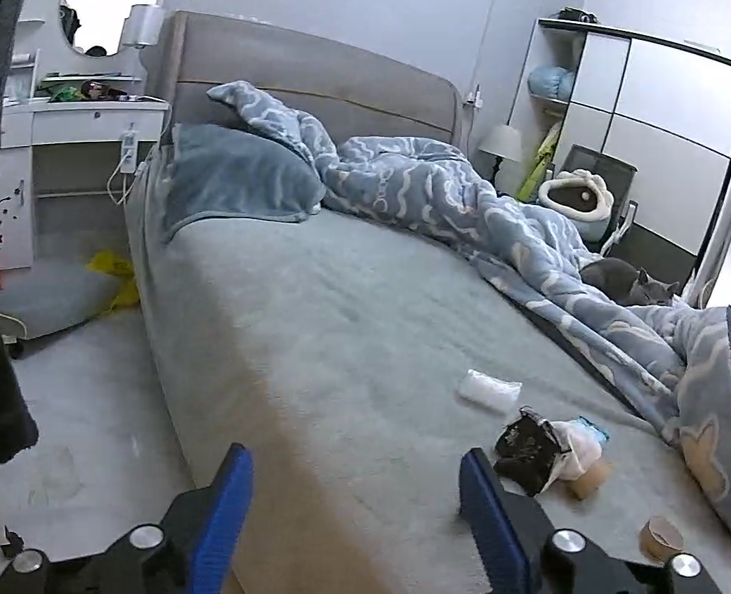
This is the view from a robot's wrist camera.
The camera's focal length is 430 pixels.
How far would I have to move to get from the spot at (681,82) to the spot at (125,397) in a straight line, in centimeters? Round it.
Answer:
287 centimeters
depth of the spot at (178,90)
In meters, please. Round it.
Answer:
1.38 meters
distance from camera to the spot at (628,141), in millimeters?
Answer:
2028 millimeters
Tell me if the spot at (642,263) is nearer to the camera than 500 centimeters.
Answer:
Yes
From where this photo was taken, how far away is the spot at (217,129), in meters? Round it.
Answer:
1.24 meters
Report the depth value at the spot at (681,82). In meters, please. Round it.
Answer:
1.69 meters
